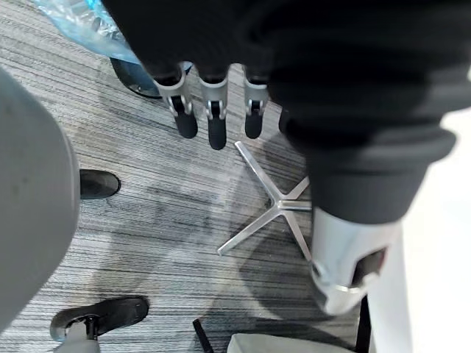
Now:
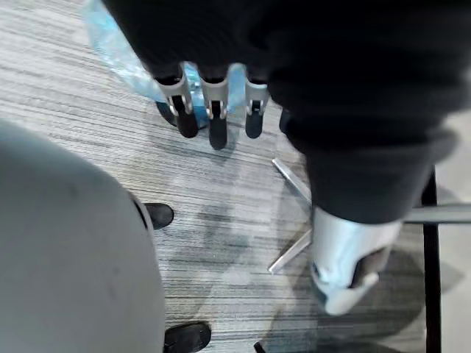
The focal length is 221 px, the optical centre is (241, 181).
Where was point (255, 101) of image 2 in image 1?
on the gripper
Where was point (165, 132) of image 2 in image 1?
[120, 95]
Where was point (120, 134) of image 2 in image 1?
[66, 90]
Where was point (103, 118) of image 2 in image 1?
[49, 70]
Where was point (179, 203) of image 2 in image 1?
[127, 174]
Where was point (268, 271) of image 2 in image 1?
[217, 251]
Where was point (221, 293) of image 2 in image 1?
[164, 269]
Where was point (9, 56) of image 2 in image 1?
out of view
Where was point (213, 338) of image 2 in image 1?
[150, 313]
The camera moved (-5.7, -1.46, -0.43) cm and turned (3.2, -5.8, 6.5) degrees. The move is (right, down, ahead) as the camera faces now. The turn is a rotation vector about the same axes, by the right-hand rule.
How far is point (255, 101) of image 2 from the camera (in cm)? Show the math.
In image 1: it moves with the camera, so can't triangulate
Depth ≈ 15.0 cm
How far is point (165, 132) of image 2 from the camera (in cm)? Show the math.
In image 1: (120, 95)
Lens distortion: small
With the camera's turn undone = (120, 95) rotated by (-3.2, 5.8, -6.5) degrees = (142, 125)
Disparity in x = 142 - 165 = -23 px
Pixels from centre = 142 - 241 = -99 px
Depth = (focal length * move right - pixels from centre * move ahead) / disparity = (221 * (-5.7) - (-99) * (-0.43)) / (-23) = (-1259.7 - 42.57) / (-23) = -1302.27 / (-23) = 56.6 cm
